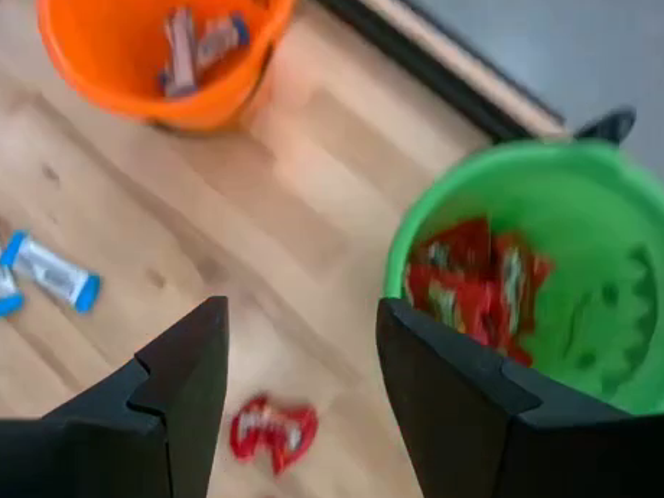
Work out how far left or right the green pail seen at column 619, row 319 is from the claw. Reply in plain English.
To be in line with the green pail seen at column 619, row 319, the fingertips should slide 20.6 cm right.
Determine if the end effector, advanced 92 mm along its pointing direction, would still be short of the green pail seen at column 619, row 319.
Yes
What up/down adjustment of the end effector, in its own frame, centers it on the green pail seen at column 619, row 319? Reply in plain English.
The up/down offset of the green pail seen at column 619, row 319 from the tool axis, in the tool frame, is 9.1 cm down.
